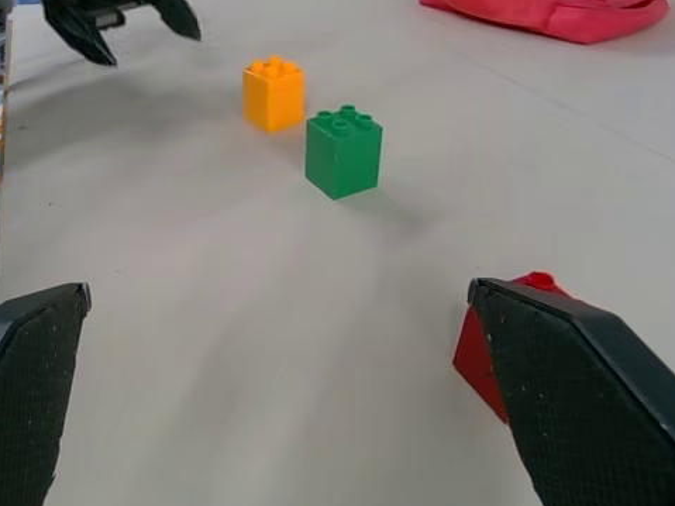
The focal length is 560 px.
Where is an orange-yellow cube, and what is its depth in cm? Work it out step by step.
Position in the image: (275, 82)
Edges: (274, 57), (274, 131)
Apparent size = 131 − 57 = 74 px
Actual size ≈ 5.0 cm
Depth = focal length × actual size ÷ apparent size = 560 × 5.0 ÷ 74 = 37.8 cm
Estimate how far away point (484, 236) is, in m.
0.282
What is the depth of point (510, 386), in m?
0.089
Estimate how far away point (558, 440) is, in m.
0.075
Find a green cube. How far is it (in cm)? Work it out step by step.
Position in the image: (341, 138)
Edges: (340, 198), (346, 104)
Apparent size = √((346 − 340)² + (198 − 104)²) = 94 px
Actual size ≈ 5.3 cm
Depth = focal length × actual size ÷ apparent size = 560 × 5.3 ÷ 94 = 31.6 cm
